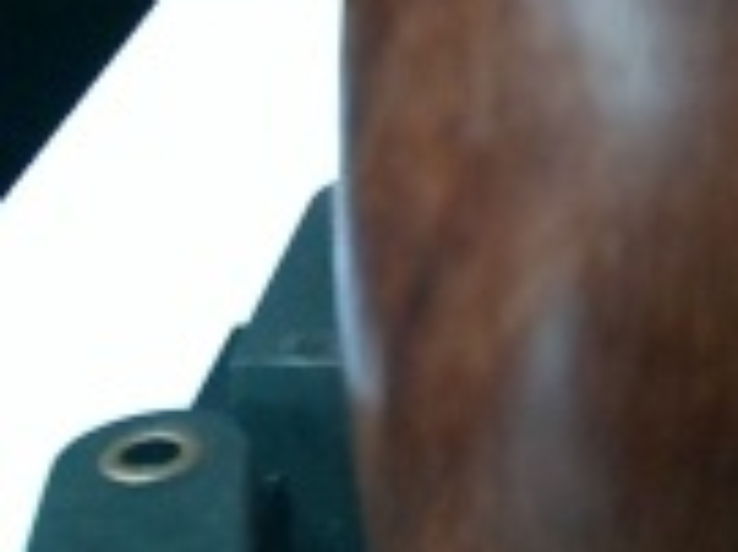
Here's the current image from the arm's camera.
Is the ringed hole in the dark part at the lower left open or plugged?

It looks open.

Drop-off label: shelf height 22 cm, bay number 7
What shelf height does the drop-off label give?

The label gives a shelf height of 22 cm.

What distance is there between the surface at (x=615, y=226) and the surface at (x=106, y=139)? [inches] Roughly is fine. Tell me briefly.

Approximately 17 in.

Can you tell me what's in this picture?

A blurry close-up shows a shiny reddish-brown surface on the right, beside dark green-grey parts, one with a ringed hole, against a bright white background.

